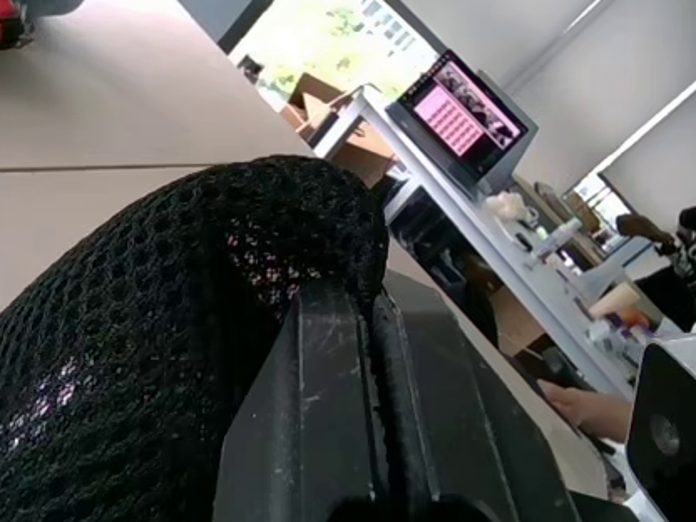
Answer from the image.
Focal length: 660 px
<question>How far from the camera would you say the point at (x=440, y=156) is (mm)? Number only.</question>
<answer>1140</answer>
<question>what's the real distance the point at (x=136, y=124) to the point at (x=573, y=305)
Report lengths in mm. Number only.</question>
<answer>1023</answer>
<question>Need depth of the point at (x=573, y=305) from the camera. Report lengths in mm. Number only.</question>
<answer>1236</answer>
